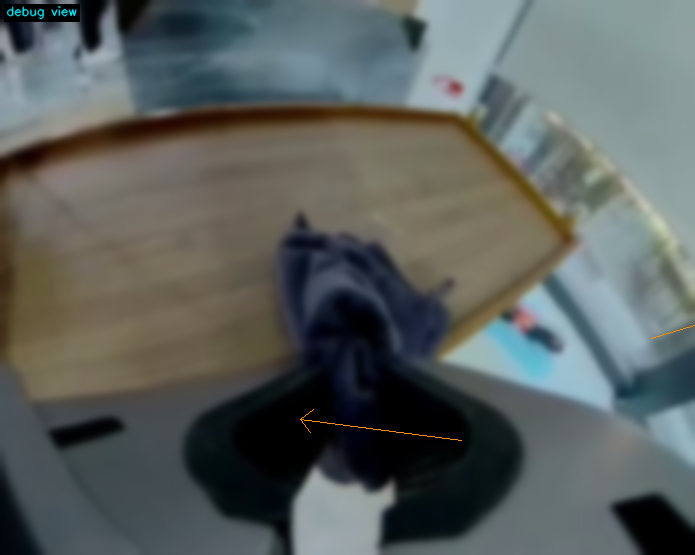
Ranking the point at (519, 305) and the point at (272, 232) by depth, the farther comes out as the point at (519, 305).
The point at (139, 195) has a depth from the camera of 16.6 centimeters.
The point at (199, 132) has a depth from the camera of 20.7 centimeters.
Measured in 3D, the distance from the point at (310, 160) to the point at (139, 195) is 15.8 centimeters.
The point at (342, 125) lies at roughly 26.7 centimeters from the camera.
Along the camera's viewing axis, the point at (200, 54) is 24.1 centimeters out.
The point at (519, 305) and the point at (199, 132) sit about 63.5 centimeters from each other.
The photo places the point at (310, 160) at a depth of 22.8 centimeters.
